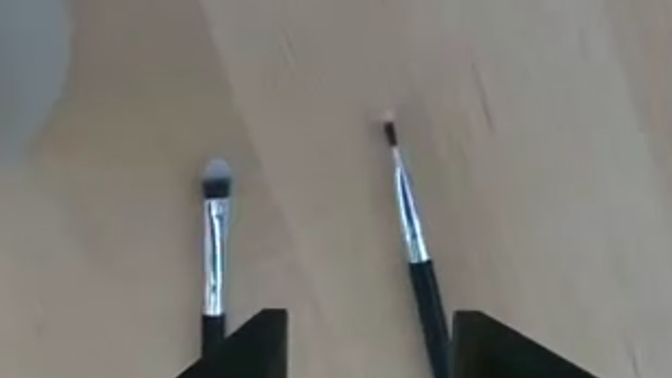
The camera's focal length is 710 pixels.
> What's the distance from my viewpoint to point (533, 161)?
About 0.184 m.
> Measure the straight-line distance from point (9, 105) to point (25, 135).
About 0.033 m.
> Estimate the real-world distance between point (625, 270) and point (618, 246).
About 0.007 m.
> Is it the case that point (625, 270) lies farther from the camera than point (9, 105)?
Yes.
